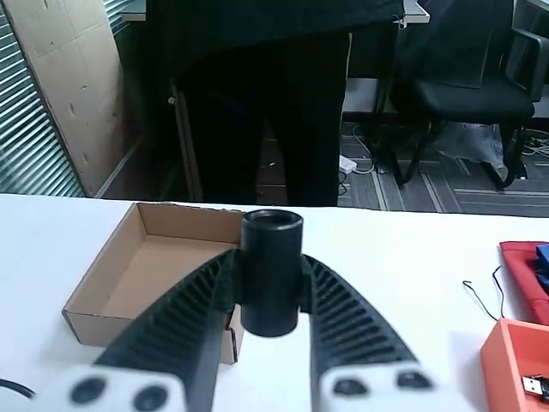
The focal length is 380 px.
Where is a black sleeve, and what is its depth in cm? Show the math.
Position in the image: (272, 257)
Edges: (239, 272), (302, 275)
Size in the image = sqrt((302 - 239)**2 + (275 - 272)**2) = 63 px
True size ~ 2.1 cm
Distance from the camera = focal length * true size / size in the image = 380 * 2.1 / 63 = 12.7 cm
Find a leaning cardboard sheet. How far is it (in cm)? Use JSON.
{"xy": [60, 103], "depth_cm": 104.1}
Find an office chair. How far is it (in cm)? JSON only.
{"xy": [467, 78], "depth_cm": 154.4}
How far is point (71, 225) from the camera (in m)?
0.48
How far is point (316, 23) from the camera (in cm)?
69.6
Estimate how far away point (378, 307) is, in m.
0.39
